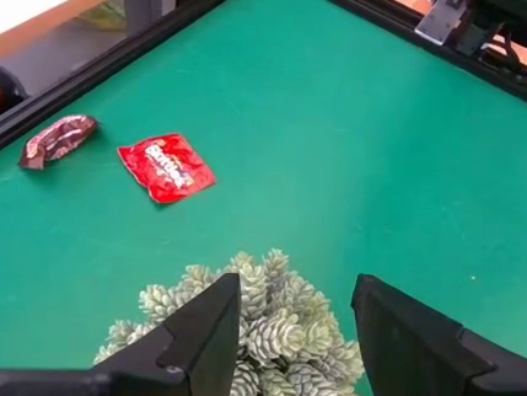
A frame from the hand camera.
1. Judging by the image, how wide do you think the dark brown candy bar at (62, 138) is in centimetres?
About 3.0 cm
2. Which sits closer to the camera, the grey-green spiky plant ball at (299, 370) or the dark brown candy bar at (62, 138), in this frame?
The grey-green spiky plant ball
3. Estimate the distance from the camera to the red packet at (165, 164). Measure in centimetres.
About 42.2 cm
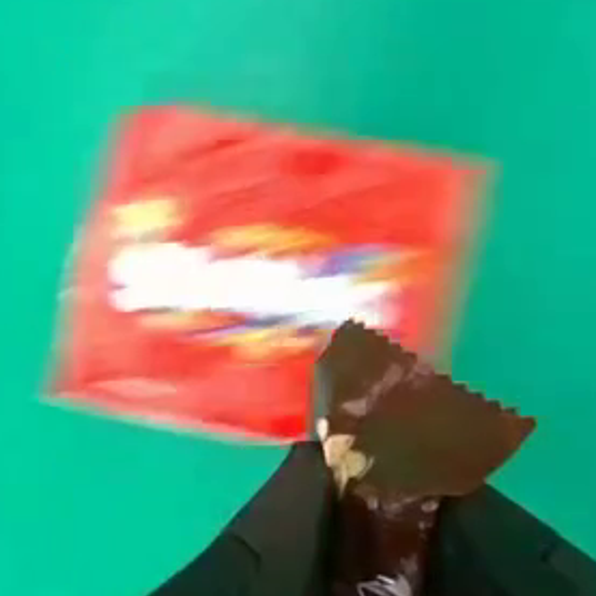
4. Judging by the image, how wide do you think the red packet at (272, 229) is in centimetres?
About 9.1 cm
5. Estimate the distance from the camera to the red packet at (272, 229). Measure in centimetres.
About 16.1 cm
